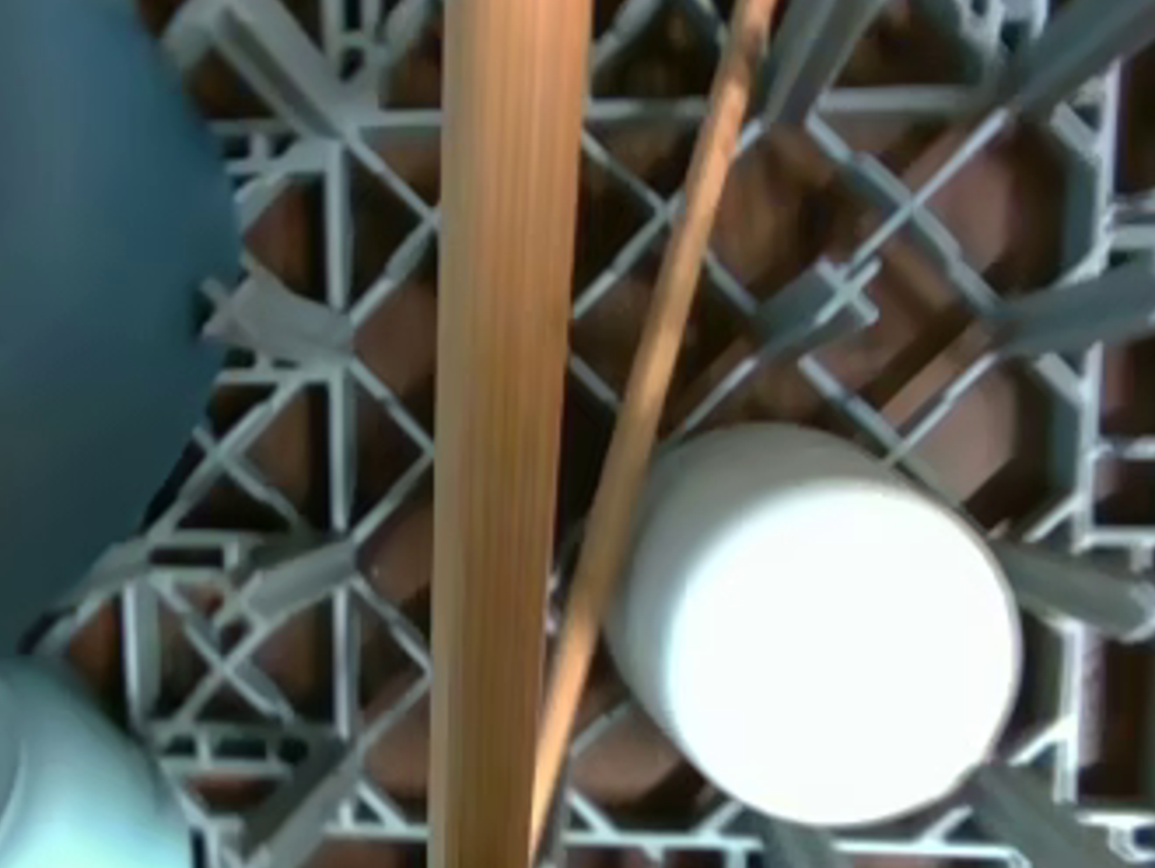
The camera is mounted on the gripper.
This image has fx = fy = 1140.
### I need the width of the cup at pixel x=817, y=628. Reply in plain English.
The estimated width of the cup at pixel x=817, y=628 is 7.1 cm.

